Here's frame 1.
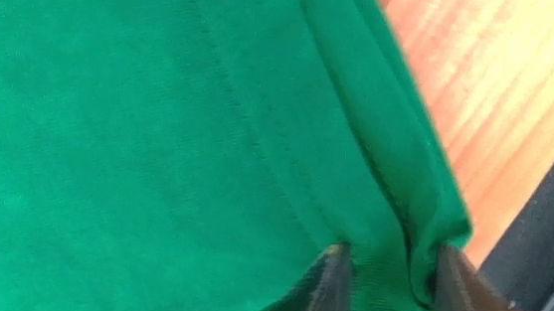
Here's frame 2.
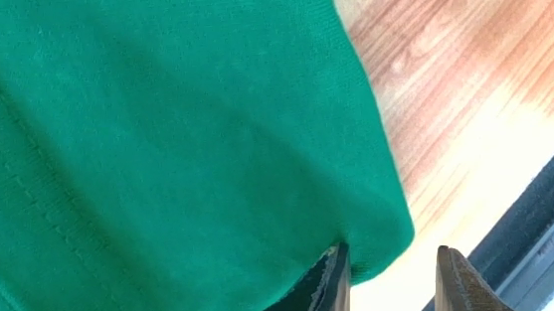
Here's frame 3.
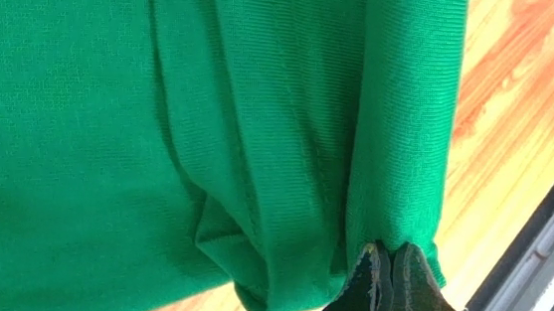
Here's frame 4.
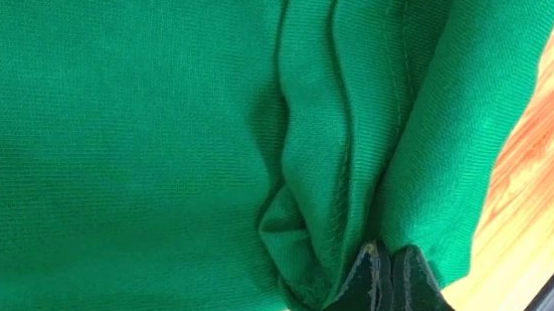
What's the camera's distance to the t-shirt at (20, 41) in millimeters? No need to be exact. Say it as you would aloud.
one hundred seventeen millimetres
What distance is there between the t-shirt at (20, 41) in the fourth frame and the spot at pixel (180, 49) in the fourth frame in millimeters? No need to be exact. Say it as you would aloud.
twenty-eight millimetres
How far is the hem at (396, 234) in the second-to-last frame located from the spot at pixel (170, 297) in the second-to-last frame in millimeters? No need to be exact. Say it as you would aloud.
fifty-six millimetres
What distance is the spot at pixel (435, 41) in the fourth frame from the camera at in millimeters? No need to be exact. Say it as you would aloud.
one hundred forty-two millimetres
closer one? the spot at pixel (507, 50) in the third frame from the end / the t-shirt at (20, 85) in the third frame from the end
the t-shirt at (20, 85) in the third frame from the end
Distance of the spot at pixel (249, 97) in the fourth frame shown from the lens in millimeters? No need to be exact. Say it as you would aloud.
one hundred forty-two millimetres
